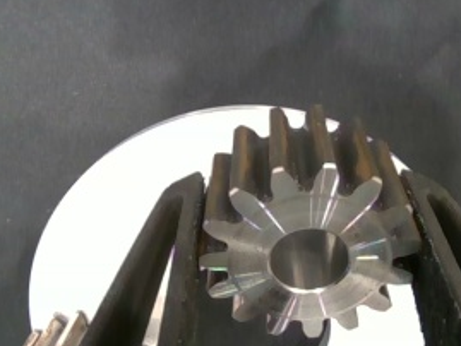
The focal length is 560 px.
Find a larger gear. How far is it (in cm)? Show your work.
Position in the image: (305, 199)
Edge pixels: (207, 213), (417, 232)
Apparent span = √((417 - 207)² + (232 - 213)²) = 211 px
Real span ≈ 3.8 cm
Distance = focal length × real span / apparent span = 560 × 3.8 / 211 = 10.1 cm
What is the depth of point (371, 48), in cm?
14.9
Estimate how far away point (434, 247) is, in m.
0.094
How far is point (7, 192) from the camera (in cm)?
16.5
